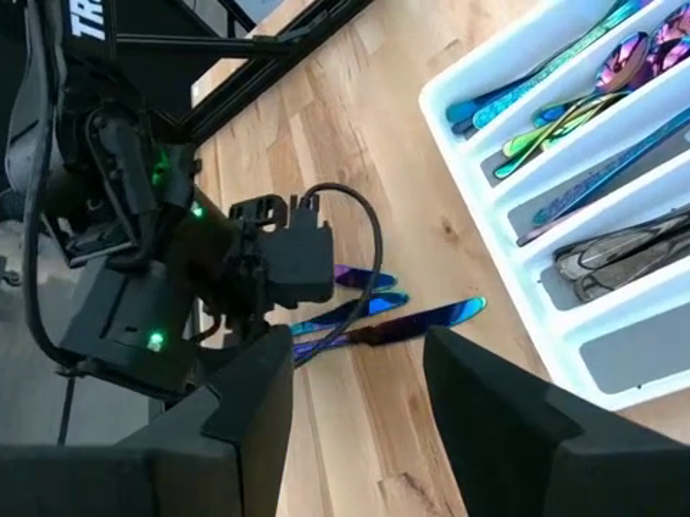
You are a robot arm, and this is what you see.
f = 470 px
Range to the point at (309, 63)? Measure in cm. 64.7 centimetres
How far into the scene is the point at (631, 240), counting from the camera? Measure in cm. 30.9 centimetres
does the point at (200, 236) sit further than 69 centimetres away from the lens No
Find the distance between the point at (404, 355) and the camera. Measure in cm. 38.4 centimetres
depth check: the point at (611, 26) vs the point at (476, 470), which is farther The point at (611, 26)
Camera-to-point at (19, 328) range? Measure in cm. 295.0 centimetres
Measure how far the point at (19, 328) and the point at (200, 236) are from each other. Measure in cm. 341.4 centimetres
